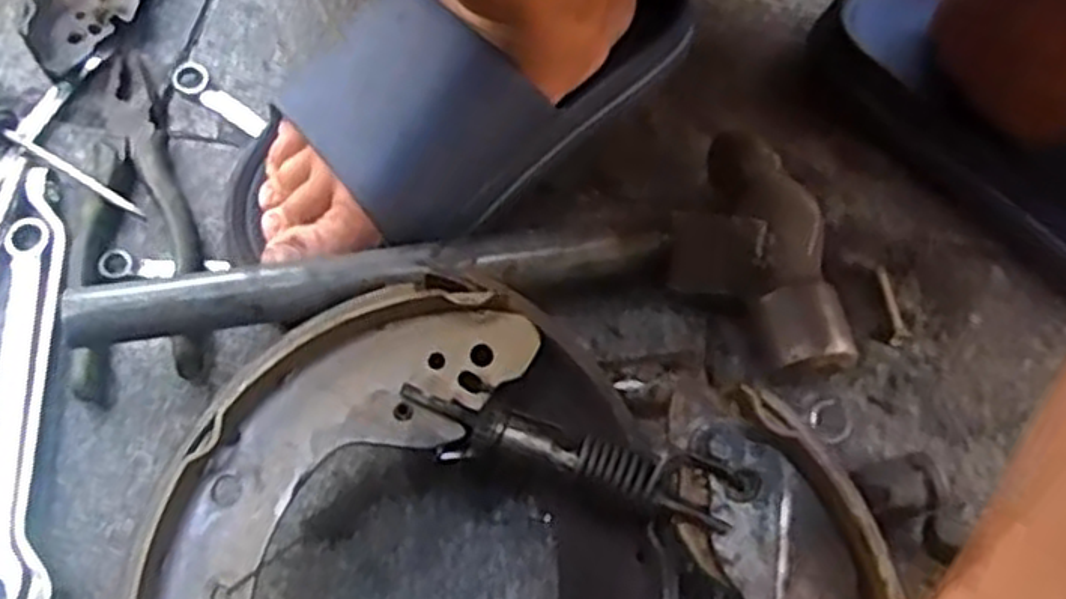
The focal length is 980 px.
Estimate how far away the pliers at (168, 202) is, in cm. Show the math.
Edge pixels: (116, 48), (205, 372)
True size across the view ≈ 16.8 cm
Size in the image = √((205 - 116)² + (372 - 48)²) = 336 px
Distance from the camera = focal length × true size / size in the image = 980 × 16.8 / 336 = 49.0 cm
